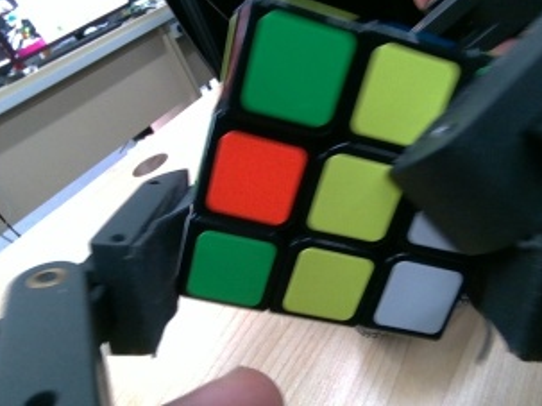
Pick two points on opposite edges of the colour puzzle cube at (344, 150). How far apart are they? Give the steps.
True size ≈ 7.5 cm
Opposite edges: (313, 318), (368, 24)
Apparent size = sqrt((368 - 313)^2 + (318 - 24)^2) = 299 px
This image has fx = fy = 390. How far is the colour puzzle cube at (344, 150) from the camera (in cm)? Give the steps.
Distance = focal length * true size / apparent size = 390 * 7.5 / 299 = 9.8 cm
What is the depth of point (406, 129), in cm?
9.2
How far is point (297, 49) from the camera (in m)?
0.09
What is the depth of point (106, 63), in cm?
162.4
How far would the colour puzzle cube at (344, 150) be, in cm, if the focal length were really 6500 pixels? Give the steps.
Distance = focal length * true size / apparent size = 6500 * 7.5 / 299 = 163.0 cm
